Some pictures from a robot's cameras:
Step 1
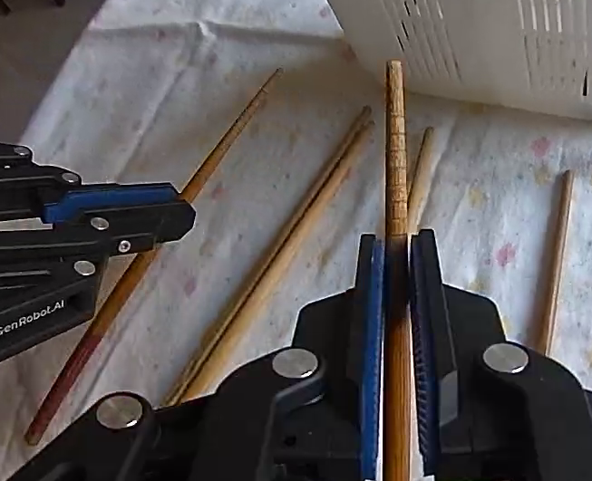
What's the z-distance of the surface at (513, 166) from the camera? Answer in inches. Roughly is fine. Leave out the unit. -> 8
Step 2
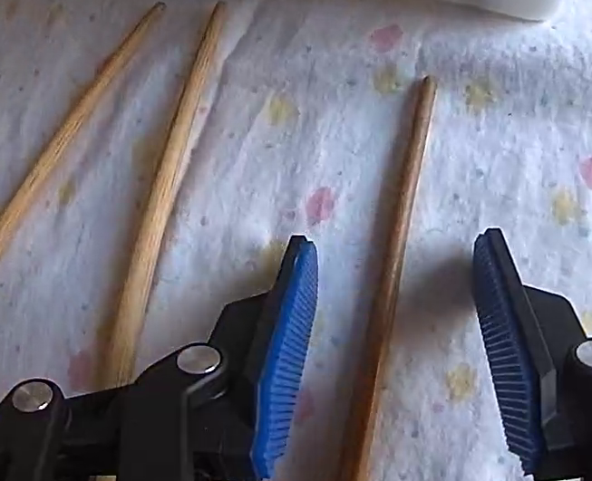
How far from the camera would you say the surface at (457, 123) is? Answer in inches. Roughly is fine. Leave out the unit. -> 5
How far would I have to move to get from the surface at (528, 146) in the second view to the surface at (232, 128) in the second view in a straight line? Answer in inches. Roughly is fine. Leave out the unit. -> 3
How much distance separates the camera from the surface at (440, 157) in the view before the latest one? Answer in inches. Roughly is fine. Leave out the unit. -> 9
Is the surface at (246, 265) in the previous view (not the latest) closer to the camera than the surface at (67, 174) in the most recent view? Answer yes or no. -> No
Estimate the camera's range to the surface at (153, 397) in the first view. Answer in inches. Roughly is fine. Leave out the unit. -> 10
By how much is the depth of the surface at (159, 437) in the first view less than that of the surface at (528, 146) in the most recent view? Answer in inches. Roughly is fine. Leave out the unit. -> 2
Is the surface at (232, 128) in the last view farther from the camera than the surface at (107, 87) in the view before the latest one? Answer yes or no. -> No
